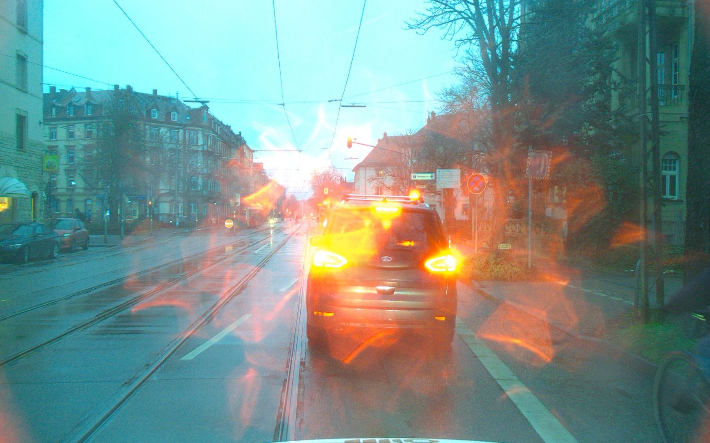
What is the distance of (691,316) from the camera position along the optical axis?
139 inches

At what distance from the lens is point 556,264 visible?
64.6 feet

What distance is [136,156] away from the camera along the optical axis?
5806 cm

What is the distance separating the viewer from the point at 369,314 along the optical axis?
21.7ft

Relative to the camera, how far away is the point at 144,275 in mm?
16097

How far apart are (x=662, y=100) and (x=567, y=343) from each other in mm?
3376

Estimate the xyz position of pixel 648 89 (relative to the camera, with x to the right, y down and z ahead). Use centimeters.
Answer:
(389, -166, 809)

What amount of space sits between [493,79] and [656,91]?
7.67 metres

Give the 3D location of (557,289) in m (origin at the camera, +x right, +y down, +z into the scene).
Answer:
(4.42, 1.55, 13.44)

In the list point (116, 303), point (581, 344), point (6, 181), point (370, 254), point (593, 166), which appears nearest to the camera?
point (370, 254)

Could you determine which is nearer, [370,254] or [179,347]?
[370,254]

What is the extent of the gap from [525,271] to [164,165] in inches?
2143

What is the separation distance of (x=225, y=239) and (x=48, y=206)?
17891 millimetres

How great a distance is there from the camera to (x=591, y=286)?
1375 cm

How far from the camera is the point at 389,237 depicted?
672 centimetres

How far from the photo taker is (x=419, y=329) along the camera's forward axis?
6616 mm

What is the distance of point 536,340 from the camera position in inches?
319

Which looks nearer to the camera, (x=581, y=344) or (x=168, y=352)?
(x=168, y=352)

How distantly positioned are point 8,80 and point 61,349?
33175mm

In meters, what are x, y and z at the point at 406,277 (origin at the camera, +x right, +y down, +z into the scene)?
(0.51, 0.64, 6.69)

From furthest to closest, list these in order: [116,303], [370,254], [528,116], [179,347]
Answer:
[528,116] > [116,303] > [179,347] > [370,254]

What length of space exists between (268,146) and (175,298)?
38562mm

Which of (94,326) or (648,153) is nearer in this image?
(648,153)
